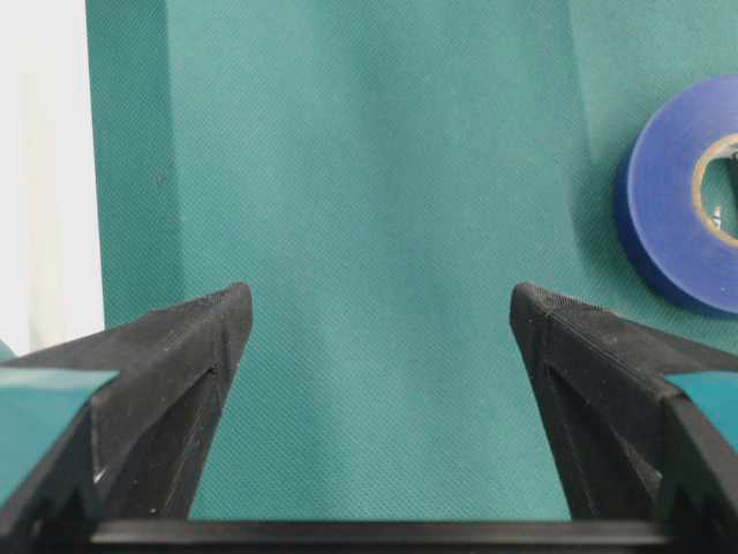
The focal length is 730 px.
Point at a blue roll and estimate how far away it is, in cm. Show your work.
Position in the image: (685, 256)
Edges: (676, 96), (676, 302)
Span in the image = 302 - 96 = 206 px
Physical span ~ 6.3 cm
Distance from the camera = focal length * physical span / span in the image = 730 * 6.3 / 206 = 22.3 cm
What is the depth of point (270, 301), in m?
0.241
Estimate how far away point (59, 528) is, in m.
0.088
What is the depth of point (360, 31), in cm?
25.4
